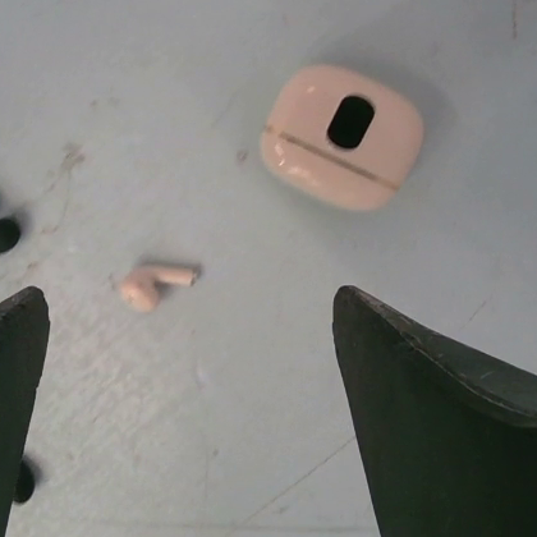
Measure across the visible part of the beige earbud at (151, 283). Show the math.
Physical size ≈ 2.6 cm
Endpoints: (125, 300), (178, 267)
Apparent size = √((178 − 125)² + (300 − 267)²) = 62 px
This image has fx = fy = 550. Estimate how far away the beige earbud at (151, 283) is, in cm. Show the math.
Distance from the camera = focal length × physical size / apparent size = 550 × 2.6 / 62 = 23.1 cm
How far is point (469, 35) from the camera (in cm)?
19.5
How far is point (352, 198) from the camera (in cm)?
19.4
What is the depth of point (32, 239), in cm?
24.2
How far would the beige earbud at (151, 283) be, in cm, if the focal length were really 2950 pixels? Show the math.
Distance from the camera = focal length × physical size / apparent size = 2950 × 2.6 / 62 = 123.7 cm
